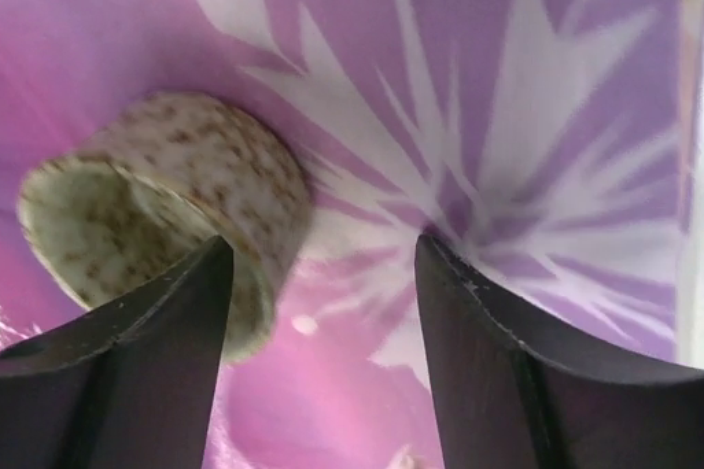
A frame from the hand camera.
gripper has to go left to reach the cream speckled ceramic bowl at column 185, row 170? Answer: Yep.
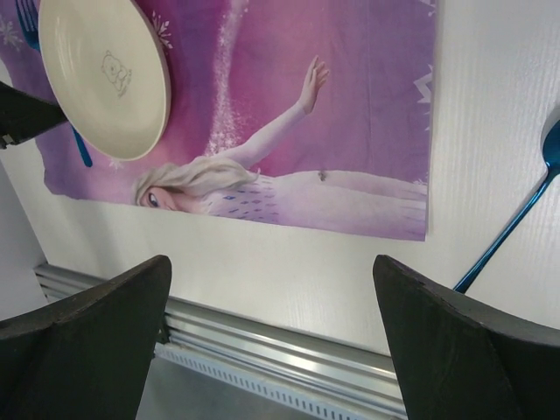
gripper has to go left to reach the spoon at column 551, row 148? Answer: Nope.
